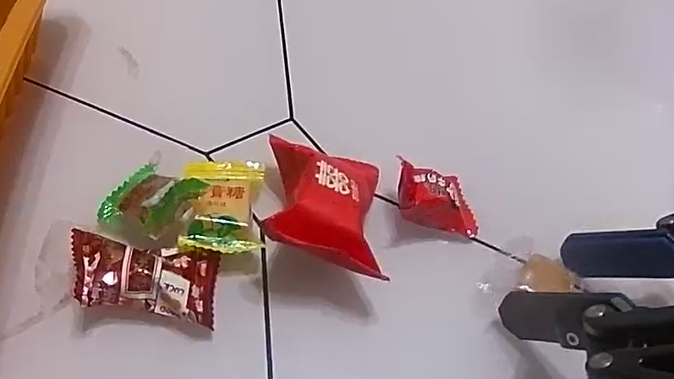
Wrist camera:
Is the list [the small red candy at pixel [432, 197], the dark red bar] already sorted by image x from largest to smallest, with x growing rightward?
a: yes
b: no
a
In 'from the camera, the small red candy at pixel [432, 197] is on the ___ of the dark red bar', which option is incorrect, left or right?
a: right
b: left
b
